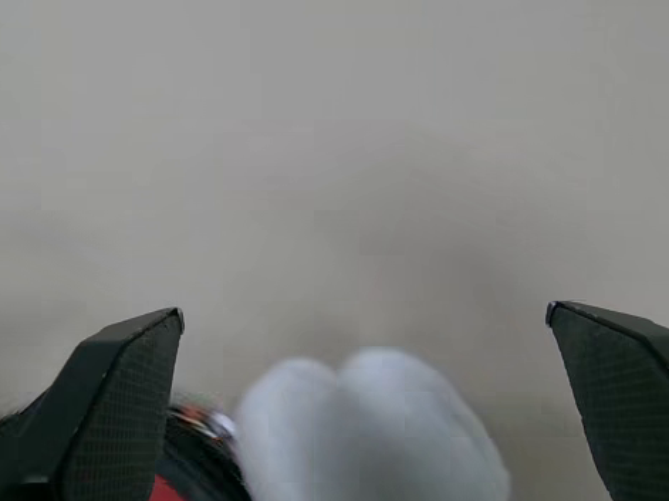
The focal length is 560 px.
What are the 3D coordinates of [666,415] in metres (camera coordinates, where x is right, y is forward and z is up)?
(0.042, 0.072, -0.021)

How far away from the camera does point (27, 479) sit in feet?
0.179

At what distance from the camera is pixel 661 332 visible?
81 mm

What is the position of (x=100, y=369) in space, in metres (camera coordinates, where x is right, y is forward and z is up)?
(-0.030, 0.070, -0.016)

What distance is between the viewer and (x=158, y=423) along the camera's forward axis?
0.087 meters

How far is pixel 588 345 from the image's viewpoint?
93 mm

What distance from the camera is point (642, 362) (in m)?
0.077

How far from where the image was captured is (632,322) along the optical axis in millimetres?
87

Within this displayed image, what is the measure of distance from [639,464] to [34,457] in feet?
0.254

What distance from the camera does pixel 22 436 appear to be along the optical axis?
0.197ft

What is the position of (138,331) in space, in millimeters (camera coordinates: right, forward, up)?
(-30, 83, -12)

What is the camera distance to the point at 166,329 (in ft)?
0.311

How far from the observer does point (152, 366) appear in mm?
86
